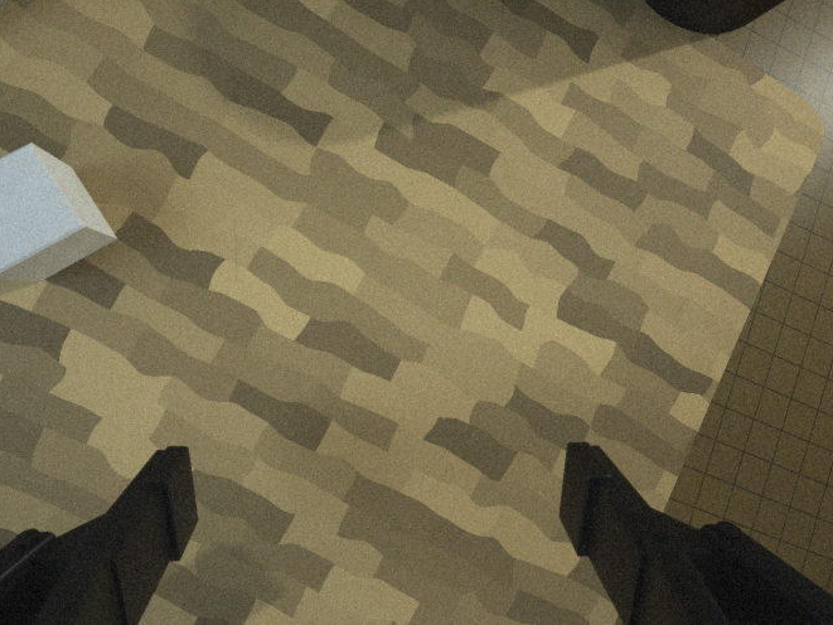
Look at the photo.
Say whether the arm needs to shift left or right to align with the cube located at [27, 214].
Left
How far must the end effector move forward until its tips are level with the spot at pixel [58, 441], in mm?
28 mm
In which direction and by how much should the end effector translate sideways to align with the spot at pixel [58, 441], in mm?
Left by 110 mm
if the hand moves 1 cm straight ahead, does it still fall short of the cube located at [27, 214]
Yes
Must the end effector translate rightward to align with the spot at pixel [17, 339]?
No
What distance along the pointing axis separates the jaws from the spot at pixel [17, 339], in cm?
3.8 cm
